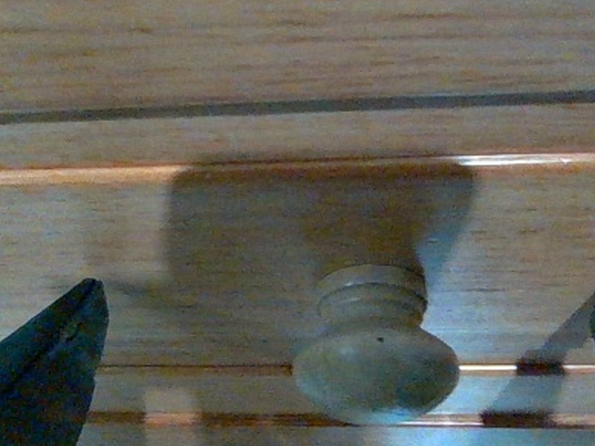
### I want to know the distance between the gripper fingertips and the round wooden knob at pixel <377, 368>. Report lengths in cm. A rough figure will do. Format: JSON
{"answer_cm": 2}

